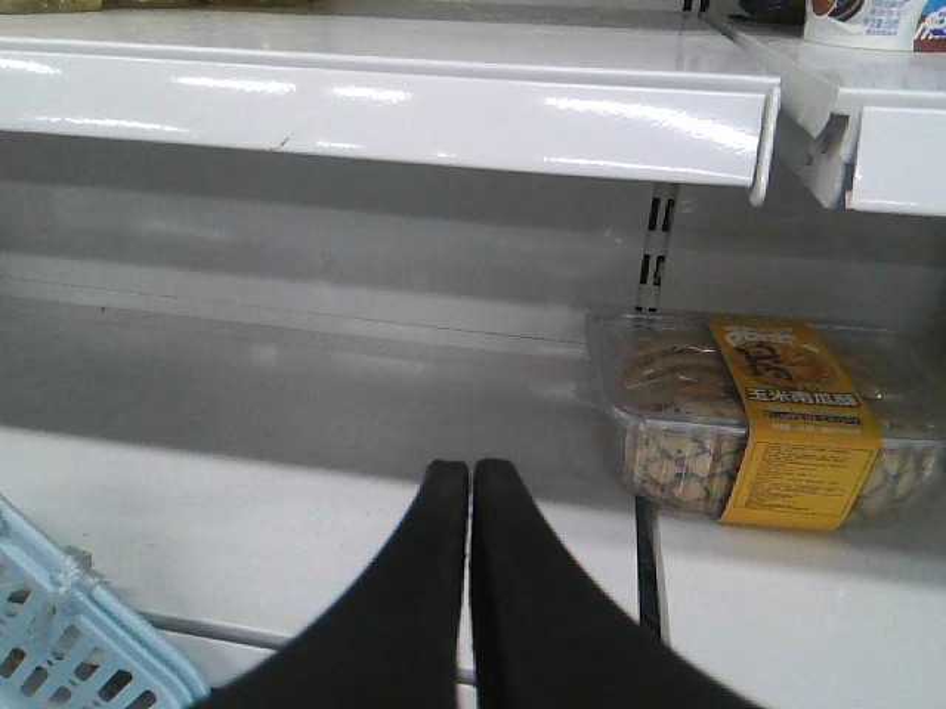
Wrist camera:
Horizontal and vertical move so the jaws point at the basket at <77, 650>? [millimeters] Correction is 192 millimeters left and 208 millimeters down.
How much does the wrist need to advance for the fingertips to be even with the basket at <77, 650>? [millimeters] About 181 millimeters.
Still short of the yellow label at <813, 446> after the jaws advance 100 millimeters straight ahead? Yes.
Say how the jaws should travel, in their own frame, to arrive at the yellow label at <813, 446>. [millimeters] Move 199 millimeters right, 144 millimeters down and 265 millimeters forward.
